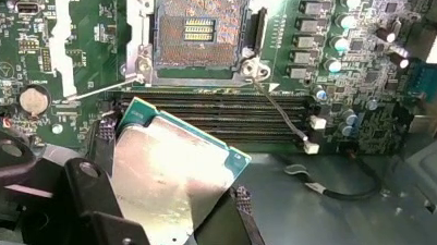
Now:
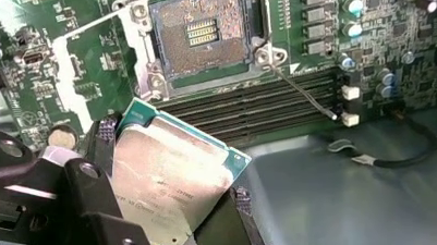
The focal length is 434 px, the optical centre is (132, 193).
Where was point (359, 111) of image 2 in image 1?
[319, 142]
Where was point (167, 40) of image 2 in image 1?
[164, 28]
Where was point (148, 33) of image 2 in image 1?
[148, 15]
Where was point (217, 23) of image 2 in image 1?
[215, 25]
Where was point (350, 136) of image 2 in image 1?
[306, 163]
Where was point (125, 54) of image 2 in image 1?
[120, 31]
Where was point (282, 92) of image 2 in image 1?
[258, 107]
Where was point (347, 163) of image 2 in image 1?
[299, 187]
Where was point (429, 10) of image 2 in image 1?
[401, 66]
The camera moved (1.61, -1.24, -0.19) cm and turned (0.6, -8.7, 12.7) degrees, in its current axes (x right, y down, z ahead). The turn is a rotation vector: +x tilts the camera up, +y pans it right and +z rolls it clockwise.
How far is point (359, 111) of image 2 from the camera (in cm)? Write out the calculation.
In image 1: (319, 142)
Lens distortion: small
With the camera's turn undone = (319, 142) rotated by (-0.6, 8.7, -12.7) degrees = (385, 92)
Shift in x = 385 - 359 = 26 px
Pixels from centre = 385 - 132 = 253 px
Depth = (focal length * move right - pixels from centre * move ahead) / shift = (434 * 1.61 - 253 * (-0.19)) / 26 = (698.74 - (-48.07)) / 26 = 746.81 / 26 = 28.7 cm
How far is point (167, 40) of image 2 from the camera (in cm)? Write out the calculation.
In image 1: (164, 28)
Lens distortion: small
With the camera's turn undone = (164, 28) rotated by (-0.6, 8.7, -12.7) degrees = (193, 20)
Shift in x = 193 - 167 = 26 px
Pixels from centre = 193 - 132 = 61 px
Depth = (focal length * move right - pixels from centre * move ahead) / shift = (434 * 1.61 - 61 * (-0.19)) / 26 = (698.74 - (-11.59)) / 26 = 710.33 / 26 = 27.3 cm
